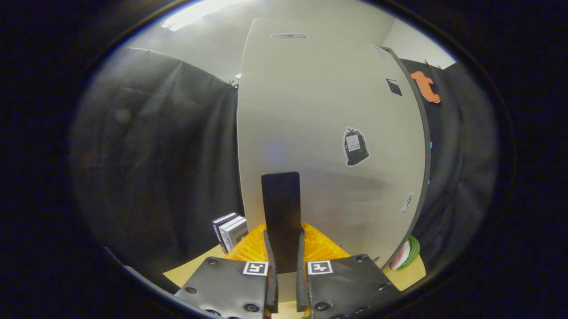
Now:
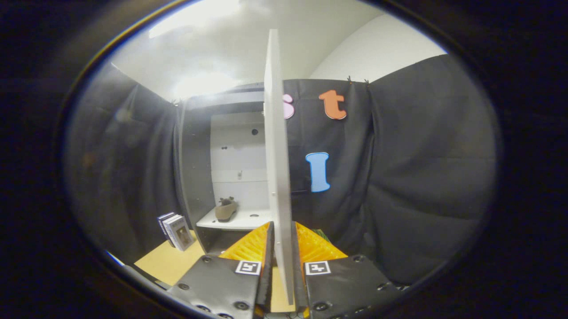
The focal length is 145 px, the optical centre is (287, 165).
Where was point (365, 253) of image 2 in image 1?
[430, 259]
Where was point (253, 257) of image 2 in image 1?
on the gripper
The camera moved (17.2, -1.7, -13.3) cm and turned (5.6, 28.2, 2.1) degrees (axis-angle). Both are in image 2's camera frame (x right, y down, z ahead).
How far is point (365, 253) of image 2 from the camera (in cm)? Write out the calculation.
Match in image 1: (430, 259)
Lens distortion: too large to triangulate
Estimated depth ≈ 84.4 cm
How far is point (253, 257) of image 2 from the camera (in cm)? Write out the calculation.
Match in image 1: it moves with the camera, so can't triangulate
Estimated depth ≈ 7.9 cm
